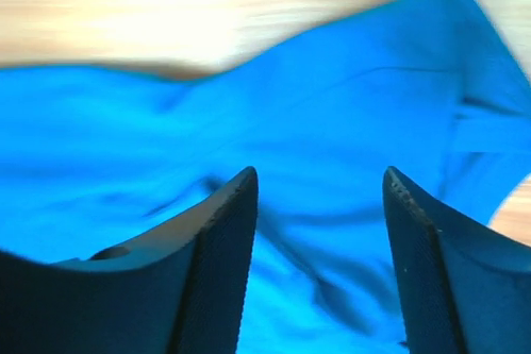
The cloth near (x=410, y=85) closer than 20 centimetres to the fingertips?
Yes
